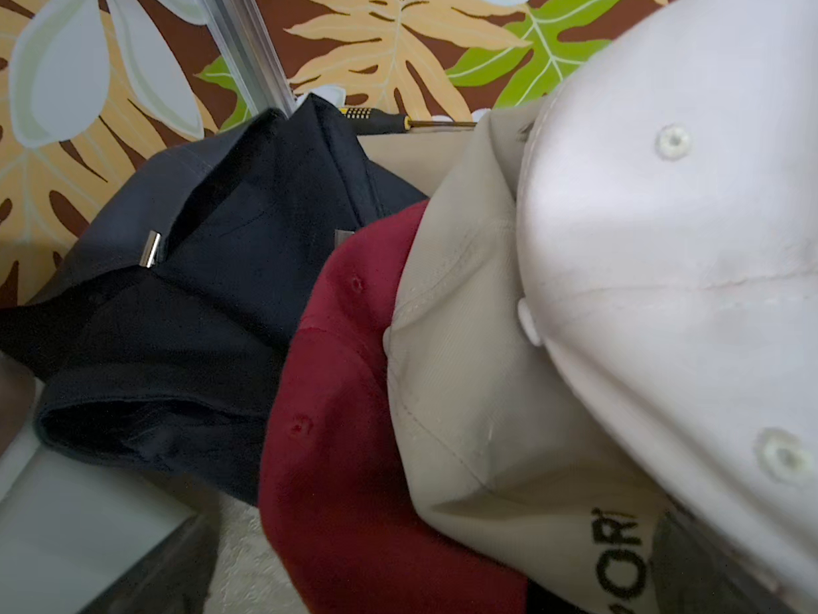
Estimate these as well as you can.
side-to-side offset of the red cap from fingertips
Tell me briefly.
My estimate is 0.4 centimetres to the left.
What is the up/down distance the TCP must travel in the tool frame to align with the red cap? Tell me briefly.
It's 1.9 centimetres down.
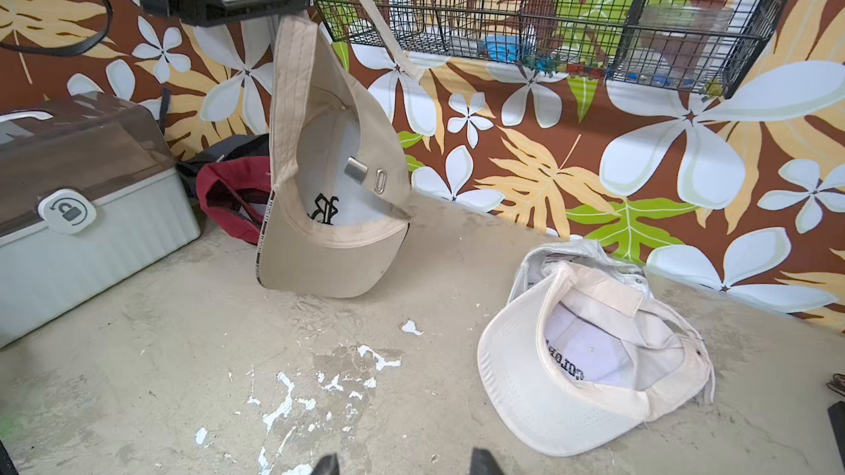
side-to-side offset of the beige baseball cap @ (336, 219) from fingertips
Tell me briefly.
My estimate is 8.6 centimetres to the left.
